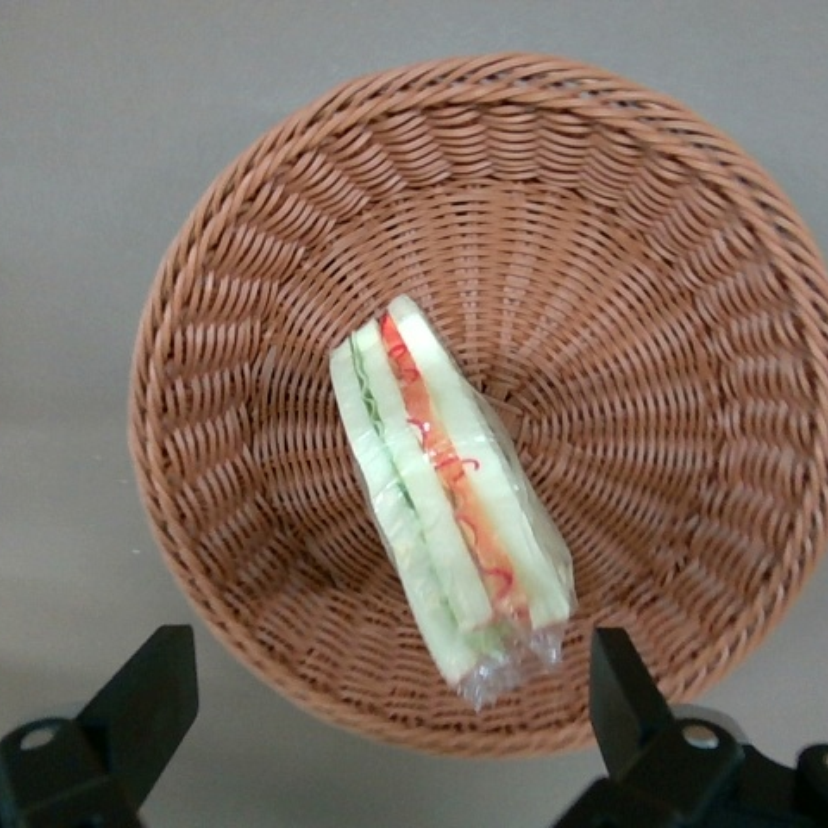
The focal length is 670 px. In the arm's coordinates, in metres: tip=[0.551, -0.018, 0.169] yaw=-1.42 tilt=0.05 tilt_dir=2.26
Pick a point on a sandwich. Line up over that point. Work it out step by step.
Sandwich: pixel (447, 499)
Where the gripper would land: (420, 535)
Gap right in the image ≈ 0.009 m
Gap up in the image ≈ 0.011 m
Image right, in the arm's axes = (cos(yaw), sin(yaw)) = (cos(-1.42), sin(-1.42)) = (0.150, -0.989)
Image up, in the arm's axes = (-sin(yaw), cos(yaw)) = (0.989, 0.150)
Move = gap right × image right + gap up × image up = 0.009 × (0.150, -0.989) + 0.011 × (0.989, 0.150) = (0.012, -0.007) m
Goal = tip + move = (0.551, -0.018) + (0.012, -0.007) = (0.563, -0.025) m
Distance to move = √(0.012² + (-0.007)²) = 0.014 m
Lined up already (within 0.02 m)? 0.014 < 0.02, so yes
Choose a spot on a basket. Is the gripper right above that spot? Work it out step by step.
Basket: pixel (670, 311)
Where the gripper would land: (420, 535)
Gap right in the image ≈ 0.105 m
Gap up in the image ≈ 0.072 m
Image right, in the arm's axes = (cos(yaw), sin(yaw)) = (cos(-1.42), sin(-1.42)) = (0.150, -0.989)
Image up, in the arm's axes = (-sin(yaw), cos(yaw)) = (0.989, 0.150)
Move = gap right × image right + gap up × image up = 0.105 × (0.150, -0.989) + 0.072 × (0.989, 0.150) = (0.087, -0.093) m
Goal = tip + move = (0.551, -0.018) + (0.087, -0.093) = (0.638, -0.111) m
Distance to move = √(0.087² + (-0.093)²) = 0.127 m
Lined up (within 0.02 m)? 0.127 ≥ 0.02, so no
